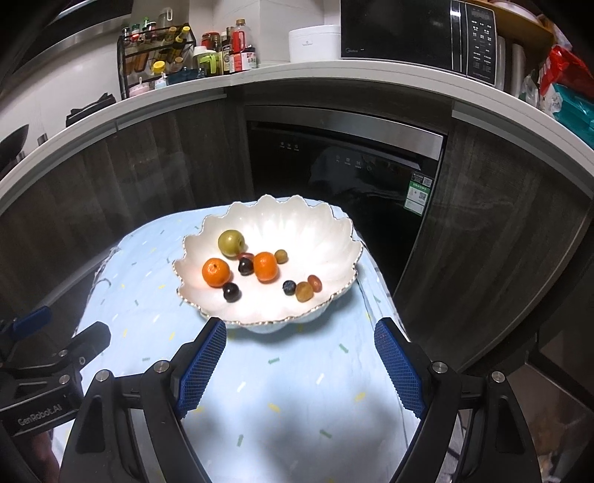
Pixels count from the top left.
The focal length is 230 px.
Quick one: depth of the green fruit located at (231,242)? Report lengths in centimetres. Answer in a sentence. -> The depth of the green fruit located at (231,242) is 37.8 cm.
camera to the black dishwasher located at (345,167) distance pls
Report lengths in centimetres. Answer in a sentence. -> The distance from the camera to the black dishwasher located at (345,167) is 49.7 cm.
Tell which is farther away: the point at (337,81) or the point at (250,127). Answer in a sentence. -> When the point at (337,81) and the point at (250,127) are compared by camera distance, the farther is the point at (250,127).
